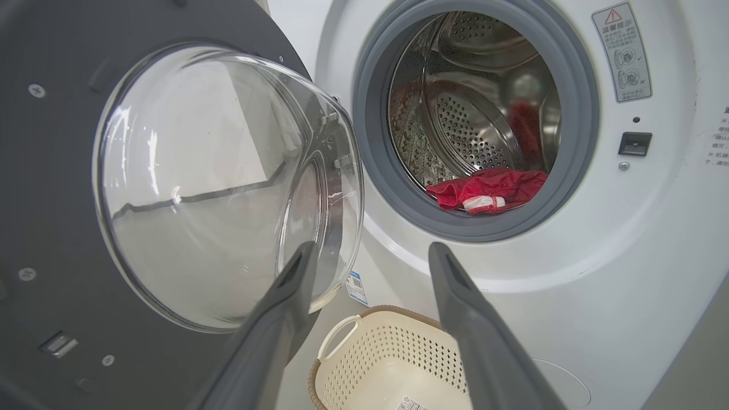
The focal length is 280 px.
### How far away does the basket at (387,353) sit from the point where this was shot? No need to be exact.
0.55 meters

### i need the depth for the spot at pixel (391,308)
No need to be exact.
0.52 meters

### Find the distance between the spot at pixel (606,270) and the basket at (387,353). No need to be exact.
0.41 meters

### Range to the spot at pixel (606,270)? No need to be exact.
0.28 meters

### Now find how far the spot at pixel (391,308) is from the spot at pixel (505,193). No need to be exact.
0.29 meters

